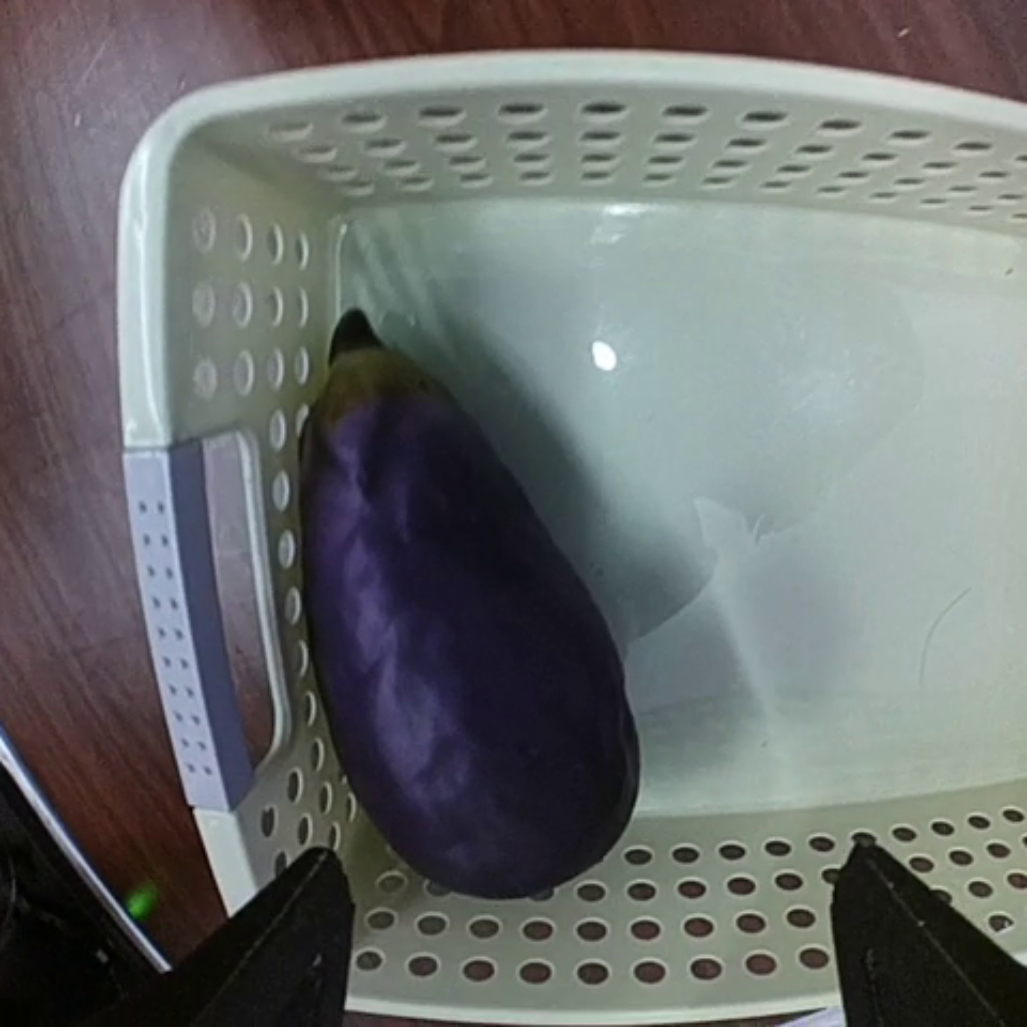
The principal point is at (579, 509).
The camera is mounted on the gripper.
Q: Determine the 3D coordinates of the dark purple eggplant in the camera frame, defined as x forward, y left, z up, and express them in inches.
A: (5.7, 0.9, -1.2)
